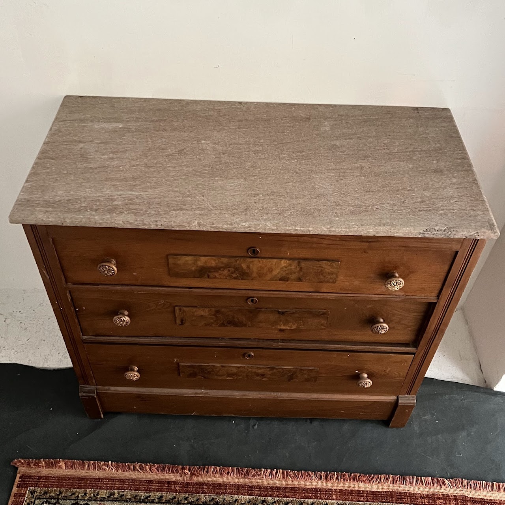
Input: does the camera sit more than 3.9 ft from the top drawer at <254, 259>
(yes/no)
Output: yes
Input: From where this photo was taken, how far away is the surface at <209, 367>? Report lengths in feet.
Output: 6.8
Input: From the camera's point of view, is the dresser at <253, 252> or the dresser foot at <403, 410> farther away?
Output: dresser foot
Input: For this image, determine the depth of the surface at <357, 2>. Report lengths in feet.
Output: 6.1
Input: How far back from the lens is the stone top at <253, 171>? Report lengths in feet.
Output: 6.0
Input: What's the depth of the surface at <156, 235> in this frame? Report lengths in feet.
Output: 5.7
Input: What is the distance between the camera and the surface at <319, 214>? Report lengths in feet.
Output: 5.6
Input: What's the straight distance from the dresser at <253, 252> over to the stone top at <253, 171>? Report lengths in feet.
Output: 0.6
